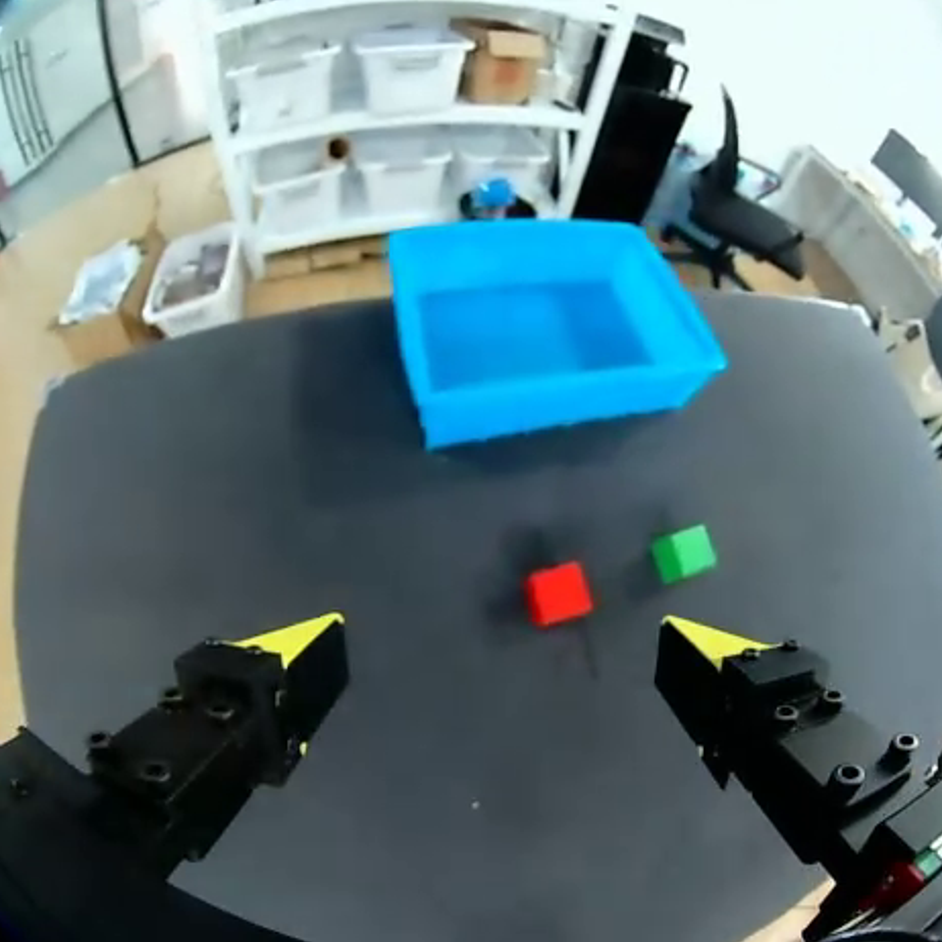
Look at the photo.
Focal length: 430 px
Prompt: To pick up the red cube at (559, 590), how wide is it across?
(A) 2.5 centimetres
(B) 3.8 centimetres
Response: B

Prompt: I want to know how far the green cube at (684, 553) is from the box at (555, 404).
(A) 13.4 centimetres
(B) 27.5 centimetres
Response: A

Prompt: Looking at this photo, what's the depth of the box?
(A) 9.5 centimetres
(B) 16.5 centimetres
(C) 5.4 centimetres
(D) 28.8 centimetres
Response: D

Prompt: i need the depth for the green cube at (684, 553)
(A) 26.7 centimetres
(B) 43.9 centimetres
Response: A

